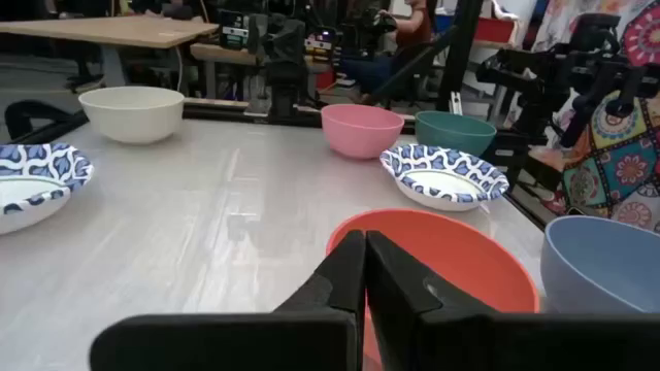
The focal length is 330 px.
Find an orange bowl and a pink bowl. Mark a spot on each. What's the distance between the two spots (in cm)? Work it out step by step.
Orange bowl: pixel (448, 245), depth ≈ 30.6 cm
Pink bowl: pixel (358, 138), depth ≈ 55.7 cm
Offset in the image plane ≈ 15.0 cm
Depth offset = 55.7 − 30.6 = 25.1 cm
Straight-line distance = √(offset in the image plane² + depth offset²) = √(15.0² + 25.1²) = 29.2 cm
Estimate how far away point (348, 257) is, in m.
0.084
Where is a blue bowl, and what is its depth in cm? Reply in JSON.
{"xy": [601, 253], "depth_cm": 33.3}
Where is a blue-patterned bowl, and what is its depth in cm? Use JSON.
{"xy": [448, 179], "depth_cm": 55.2}
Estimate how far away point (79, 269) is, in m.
0.298
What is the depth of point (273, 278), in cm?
31.6
